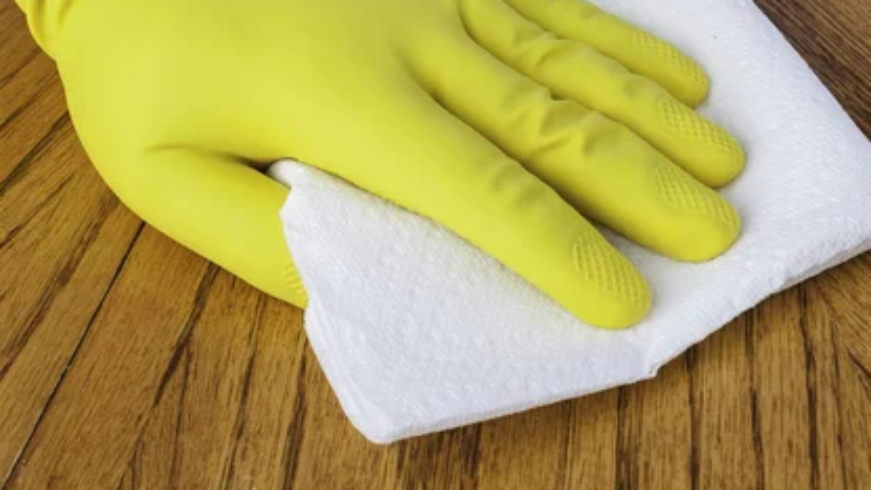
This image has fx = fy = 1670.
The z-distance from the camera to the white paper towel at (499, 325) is 15 in.
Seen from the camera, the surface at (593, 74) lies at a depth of 17 in.
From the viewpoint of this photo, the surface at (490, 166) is 16 in away.
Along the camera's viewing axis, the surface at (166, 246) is 17 in out.
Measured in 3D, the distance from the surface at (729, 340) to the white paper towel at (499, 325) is 2 in.
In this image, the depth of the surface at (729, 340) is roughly 15 in.
